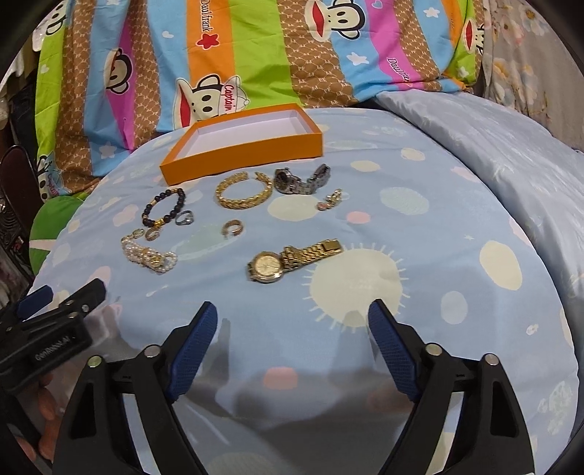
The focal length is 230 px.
Input: What's the spatial distance between pixel (240, 276) and pixel (242, 319)? Give it in cm.
Output: 3.4
Input: Estimate depth: pixel (309, 361). Give it in cm.
Output: 11.3
Input: What distance is pixel (365, 97) from the camera at? Give it in cm.
Output: 45.4
Input: Compute the depth of pixel (242, 319) in camera coordinates. Give it in cm.
Output: 13.3
